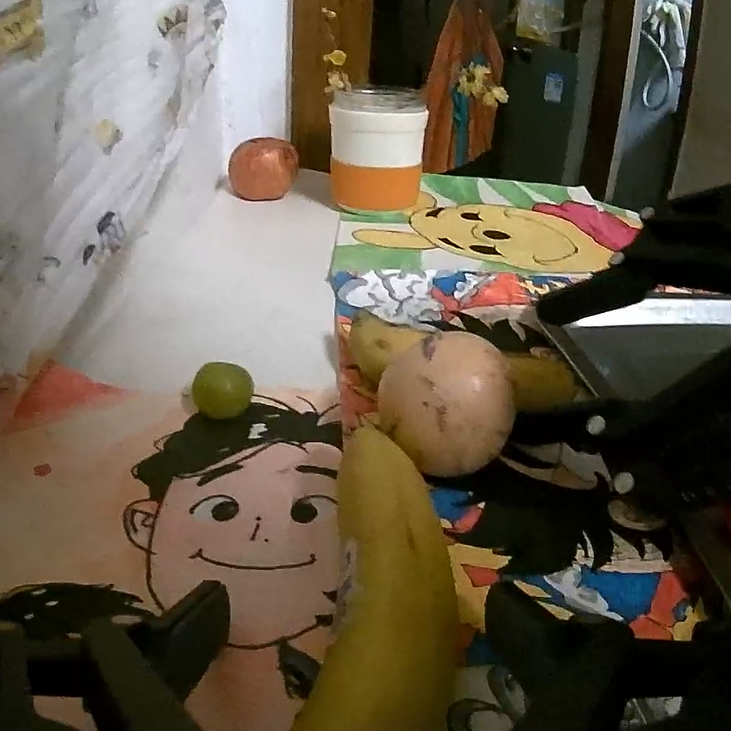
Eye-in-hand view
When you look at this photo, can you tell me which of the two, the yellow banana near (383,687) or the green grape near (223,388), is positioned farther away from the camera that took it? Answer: The green grape, I'd say.
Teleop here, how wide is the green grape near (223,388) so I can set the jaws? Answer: 2.6 cm wide.
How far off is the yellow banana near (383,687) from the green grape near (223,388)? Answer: It's about 14.8 cm.
